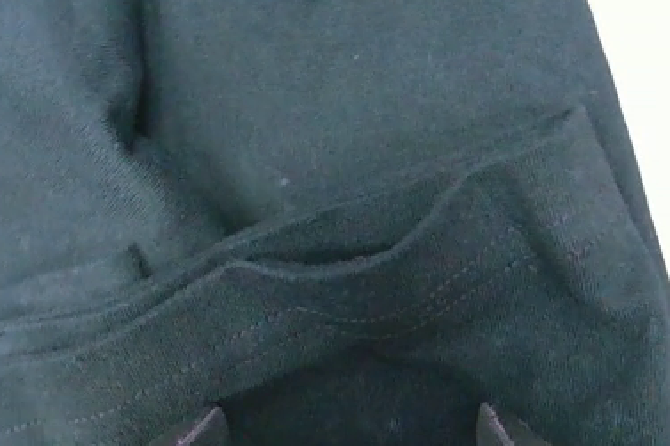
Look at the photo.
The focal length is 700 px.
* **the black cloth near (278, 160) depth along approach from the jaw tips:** 3.3 centimeters
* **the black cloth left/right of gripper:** left
